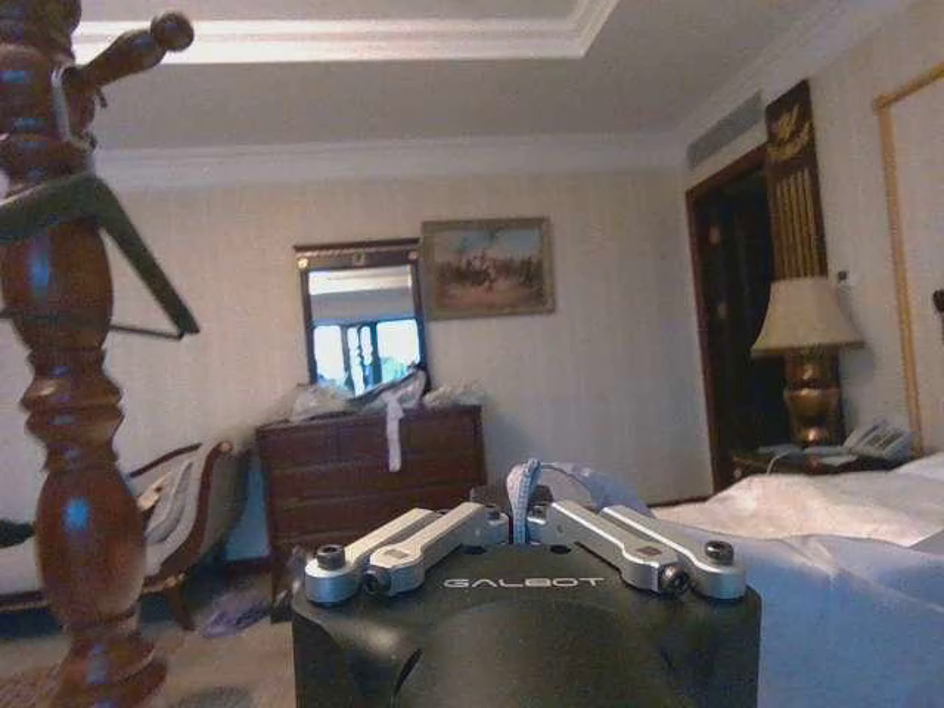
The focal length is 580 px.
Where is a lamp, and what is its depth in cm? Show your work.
Location: (807, 328)
Edges: (787, 410), (827, 277)
Span in pixels = √((827 - 787)² + (410 - 277)²) = 139 px
Physical span ≈ 59.8 cm
Distance = focal length · physical span / span in pixels = 580 · 59.8 / 139 = 249.5 cm
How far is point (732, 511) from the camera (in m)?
1.690
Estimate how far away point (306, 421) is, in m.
3.035
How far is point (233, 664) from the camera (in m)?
2.308
